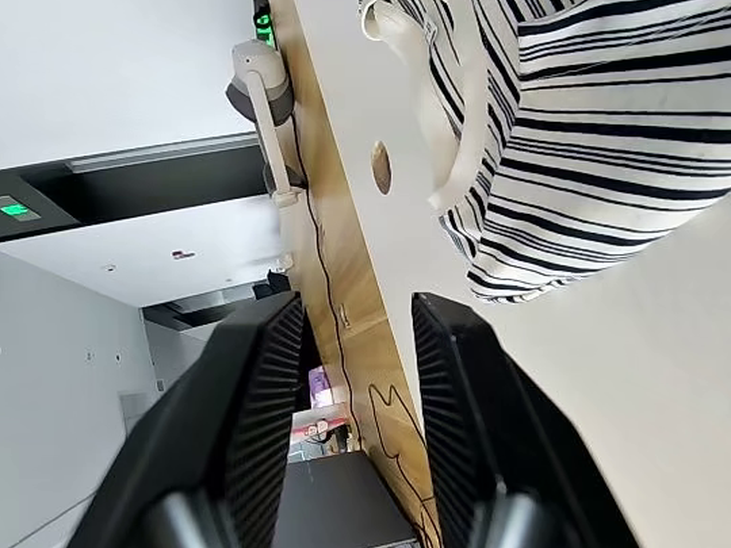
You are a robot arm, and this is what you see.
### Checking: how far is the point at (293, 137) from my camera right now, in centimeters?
79.9

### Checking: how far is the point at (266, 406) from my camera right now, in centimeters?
6.9

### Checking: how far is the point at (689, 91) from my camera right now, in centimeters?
10.7

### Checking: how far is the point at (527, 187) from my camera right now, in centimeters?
15.9

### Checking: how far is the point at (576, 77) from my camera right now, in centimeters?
14.1

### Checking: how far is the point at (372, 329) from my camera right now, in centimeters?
56.0

